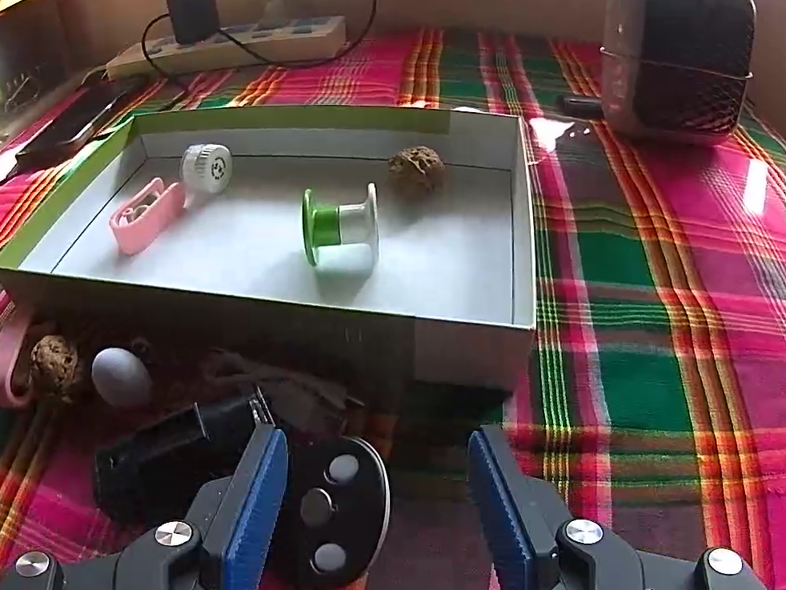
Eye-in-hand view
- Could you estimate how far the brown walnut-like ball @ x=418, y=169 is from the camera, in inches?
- 8.9 inches
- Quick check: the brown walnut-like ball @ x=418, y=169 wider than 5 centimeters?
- Nope
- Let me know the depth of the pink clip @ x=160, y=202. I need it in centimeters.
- 23.3 centimeters
